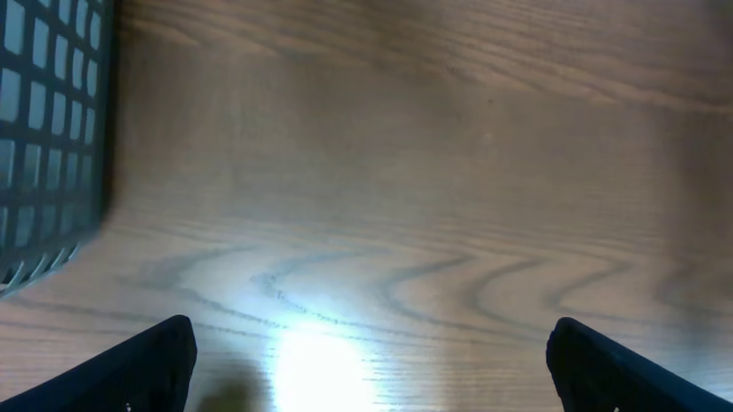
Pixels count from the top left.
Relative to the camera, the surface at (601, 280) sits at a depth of 16 in.
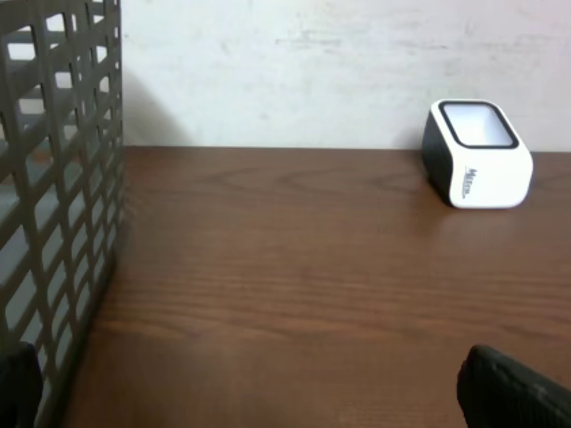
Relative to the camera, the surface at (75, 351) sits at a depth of 11 in.
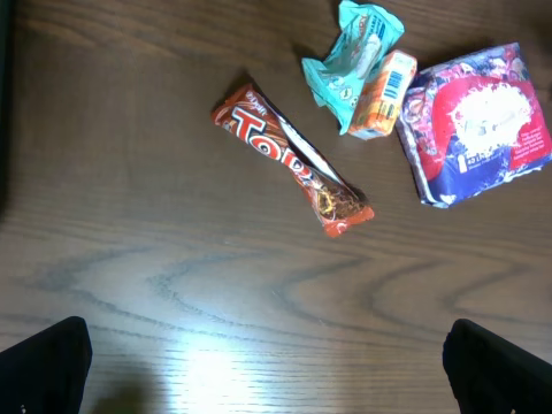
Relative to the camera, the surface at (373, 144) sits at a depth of 15 in.
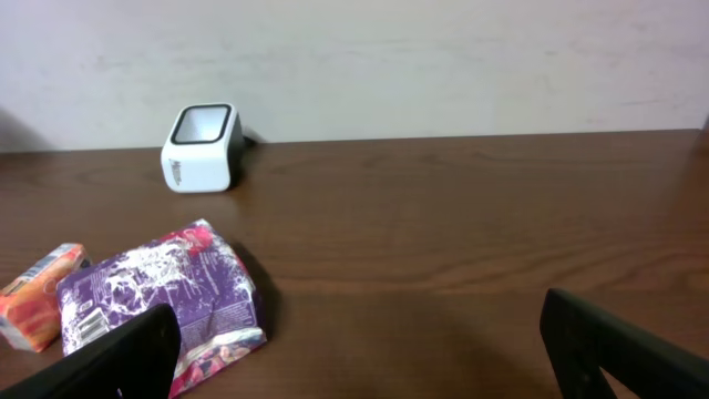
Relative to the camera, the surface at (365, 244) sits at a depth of 14 in.
